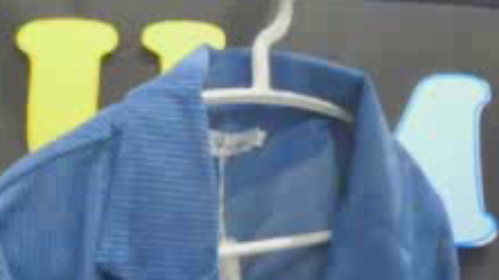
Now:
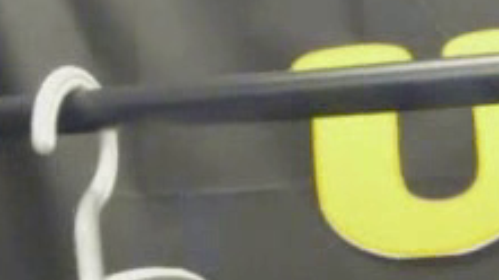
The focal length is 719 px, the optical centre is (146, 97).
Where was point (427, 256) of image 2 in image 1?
hidden
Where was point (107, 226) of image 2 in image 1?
out of view
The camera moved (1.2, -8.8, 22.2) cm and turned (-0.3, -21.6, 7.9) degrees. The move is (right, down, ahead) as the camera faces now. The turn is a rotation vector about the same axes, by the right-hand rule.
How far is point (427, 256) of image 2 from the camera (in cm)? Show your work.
Same point in image 1: hidden, so can't triangulate
Depth ≈ 85.4 cm
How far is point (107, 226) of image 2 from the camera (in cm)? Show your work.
Same point in image 1: out of view, so can't triangulate
Depth ≈ 96.0 cm
